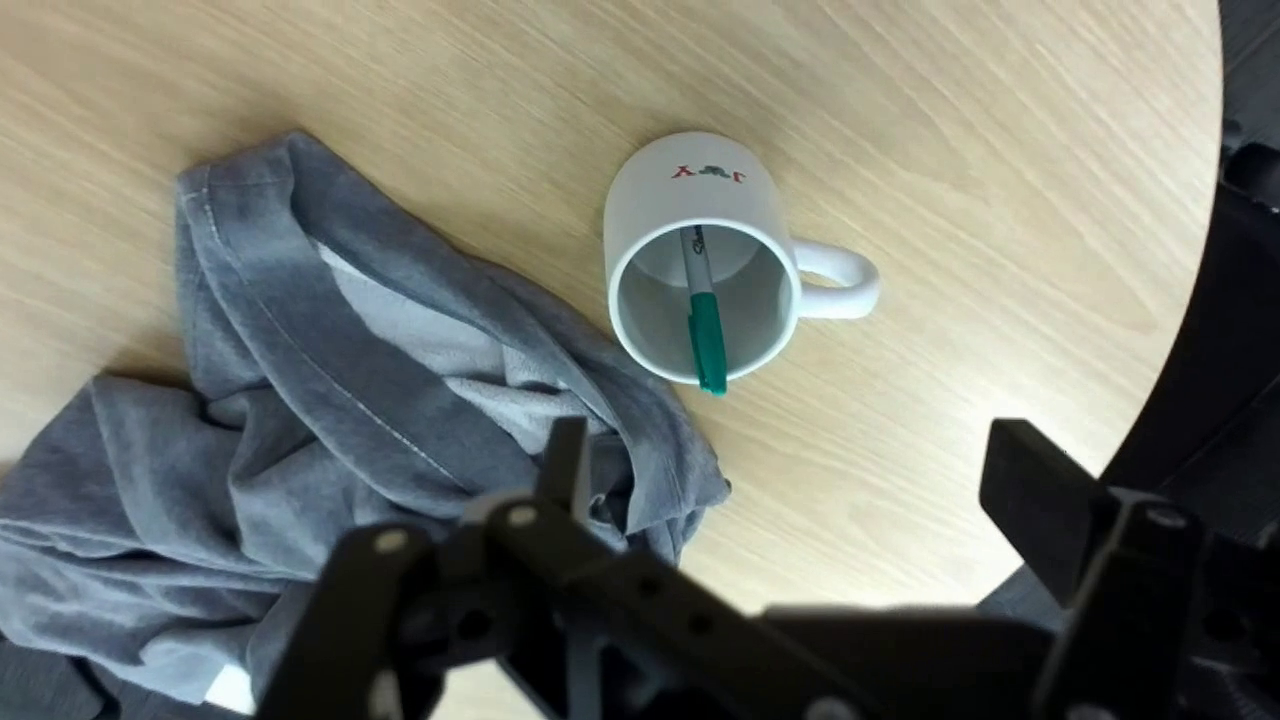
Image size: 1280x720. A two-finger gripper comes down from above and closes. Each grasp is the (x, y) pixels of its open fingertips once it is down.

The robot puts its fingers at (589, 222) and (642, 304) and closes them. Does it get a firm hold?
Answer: No

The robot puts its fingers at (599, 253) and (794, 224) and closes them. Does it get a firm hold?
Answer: Yes

